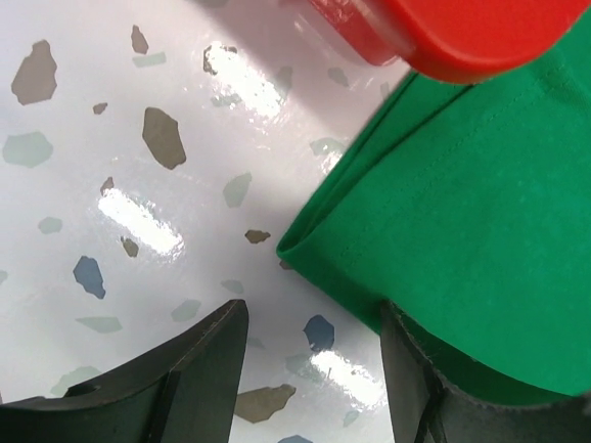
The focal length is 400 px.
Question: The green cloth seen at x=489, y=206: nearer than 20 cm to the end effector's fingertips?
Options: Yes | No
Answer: Yes

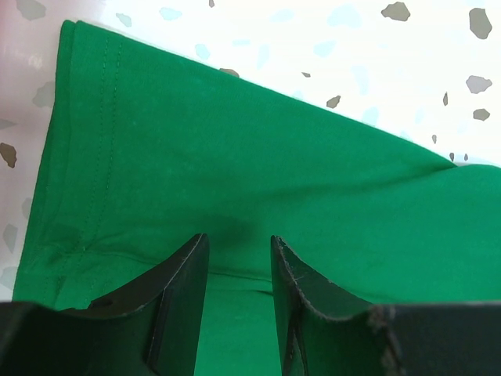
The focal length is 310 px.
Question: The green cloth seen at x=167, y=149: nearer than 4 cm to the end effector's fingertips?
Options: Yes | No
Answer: No

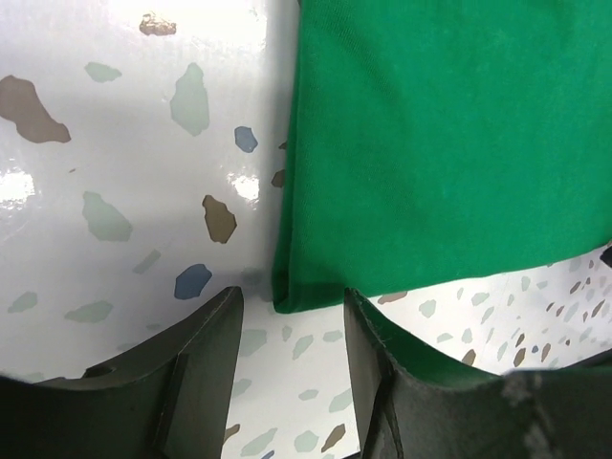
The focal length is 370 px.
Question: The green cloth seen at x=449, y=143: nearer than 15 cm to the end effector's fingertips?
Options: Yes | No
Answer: Yes

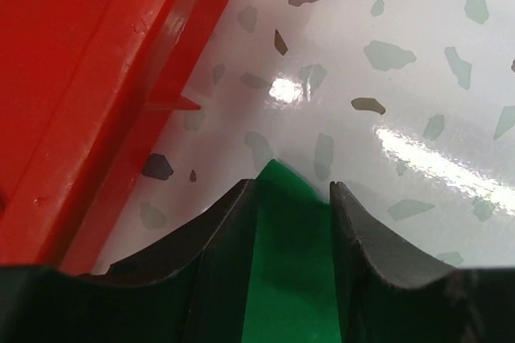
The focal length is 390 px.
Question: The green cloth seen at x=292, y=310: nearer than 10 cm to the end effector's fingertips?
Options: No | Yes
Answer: Yes

